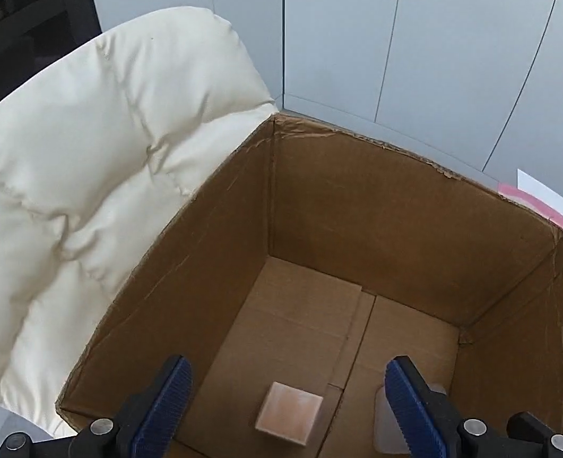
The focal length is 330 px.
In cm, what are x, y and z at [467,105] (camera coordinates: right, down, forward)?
(63.7, -45.3, 95.6)

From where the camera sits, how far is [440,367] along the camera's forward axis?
34.4 centimetres

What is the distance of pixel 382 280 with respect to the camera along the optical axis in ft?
1.234

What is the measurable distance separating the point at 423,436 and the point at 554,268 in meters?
0.256

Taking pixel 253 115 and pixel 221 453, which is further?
pixel 253 115

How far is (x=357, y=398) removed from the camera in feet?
1.052

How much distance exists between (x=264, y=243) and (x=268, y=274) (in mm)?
45

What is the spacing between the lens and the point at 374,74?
3.577 ft

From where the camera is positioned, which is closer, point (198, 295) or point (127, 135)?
point (198, 295)

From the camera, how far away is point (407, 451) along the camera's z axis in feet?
0.865

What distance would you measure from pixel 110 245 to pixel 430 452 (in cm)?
35.8

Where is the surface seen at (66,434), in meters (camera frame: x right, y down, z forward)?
(-0.199, 0.177, 0.204)

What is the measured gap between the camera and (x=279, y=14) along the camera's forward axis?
42.45 inches

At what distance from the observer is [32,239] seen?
0.809 feet

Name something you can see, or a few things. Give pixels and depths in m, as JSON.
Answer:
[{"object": "open cardboard box", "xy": [205, 215], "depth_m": 0.231}, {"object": "cream chair", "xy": [40, 215], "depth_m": 0.260}, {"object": "pale wooden cube", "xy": [289, 413], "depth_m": 0.268}]

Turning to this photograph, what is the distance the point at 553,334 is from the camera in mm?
190

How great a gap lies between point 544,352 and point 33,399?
0.451 metres
